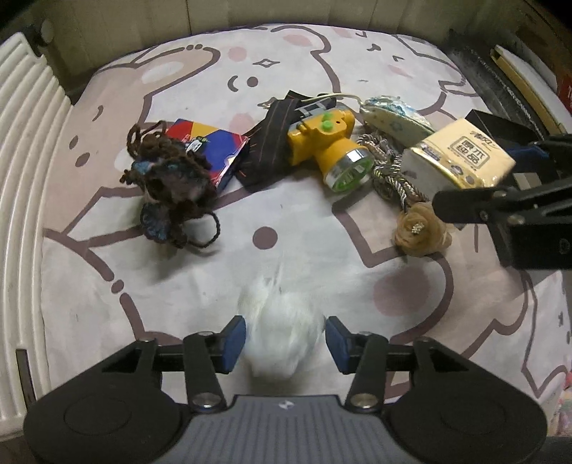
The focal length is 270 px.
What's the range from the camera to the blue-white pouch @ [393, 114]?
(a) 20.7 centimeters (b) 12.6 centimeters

(a) 20.7 centimeters

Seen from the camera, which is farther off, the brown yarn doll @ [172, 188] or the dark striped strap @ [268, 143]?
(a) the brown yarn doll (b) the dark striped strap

(b) the dark striped strap

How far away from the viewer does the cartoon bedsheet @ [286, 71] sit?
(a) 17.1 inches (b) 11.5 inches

(b) 11.5 inches

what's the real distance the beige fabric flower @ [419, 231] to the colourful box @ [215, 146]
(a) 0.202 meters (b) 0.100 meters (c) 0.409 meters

(a) 0.202 meters

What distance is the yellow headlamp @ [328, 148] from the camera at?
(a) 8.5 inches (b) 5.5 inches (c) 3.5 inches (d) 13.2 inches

(a) 8.5 inches

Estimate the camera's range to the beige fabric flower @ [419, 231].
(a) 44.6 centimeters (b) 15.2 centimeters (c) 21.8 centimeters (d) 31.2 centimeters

(c) 21.8 centimeters

